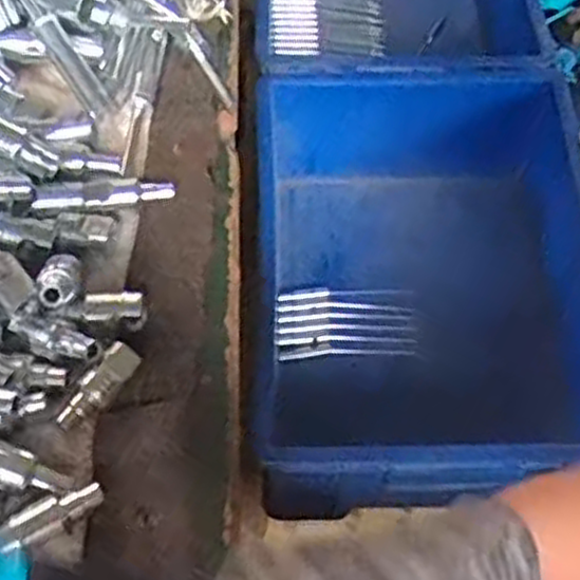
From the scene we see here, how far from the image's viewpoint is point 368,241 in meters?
0.887

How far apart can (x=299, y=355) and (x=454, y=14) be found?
1.895ft

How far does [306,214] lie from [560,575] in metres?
0.595

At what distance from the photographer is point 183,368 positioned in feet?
1.466

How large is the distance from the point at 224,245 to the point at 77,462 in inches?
5.91

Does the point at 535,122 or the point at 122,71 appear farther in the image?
the point at 535,122

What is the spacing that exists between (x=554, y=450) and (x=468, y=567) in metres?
0.335

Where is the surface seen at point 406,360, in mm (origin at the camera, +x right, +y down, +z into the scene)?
(110, 67, 799)

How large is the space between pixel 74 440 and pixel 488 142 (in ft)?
1.878

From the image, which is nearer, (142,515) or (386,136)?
(142,515)

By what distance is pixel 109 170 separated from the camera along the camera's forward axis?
0.507 meters

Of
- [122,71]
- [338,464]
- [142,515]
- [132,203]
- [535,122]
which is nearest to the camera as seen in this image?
[142,515]

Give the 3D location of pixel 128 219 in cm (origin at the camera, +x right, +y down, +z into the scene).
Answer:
(-9.5, -4.1, 48.9)

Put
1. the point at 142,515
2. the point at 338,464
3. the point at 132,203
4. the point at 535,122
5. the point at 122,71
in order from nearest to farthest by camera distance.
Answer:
the point at 142,515 < the point at 132,203 < the point at 122,71 < the point at 338,464 < the point at 535,122

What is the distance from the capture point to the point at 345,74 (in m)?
0.812

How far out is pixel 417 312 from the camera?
2.701 feet

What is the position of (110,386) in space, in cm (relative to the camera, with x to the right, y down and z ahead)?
(-9.0, 4.8, 41.9)

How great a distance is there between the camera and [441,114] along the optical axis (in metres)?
0.836

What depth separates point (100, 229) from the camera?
471 mm

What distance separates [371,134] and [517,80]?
0.492 ft

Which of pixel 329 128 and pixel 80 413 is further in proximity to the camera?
pixel 329 128

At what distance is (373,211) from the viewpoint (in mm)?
892

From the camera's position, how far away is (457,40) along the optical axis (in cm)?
115.3
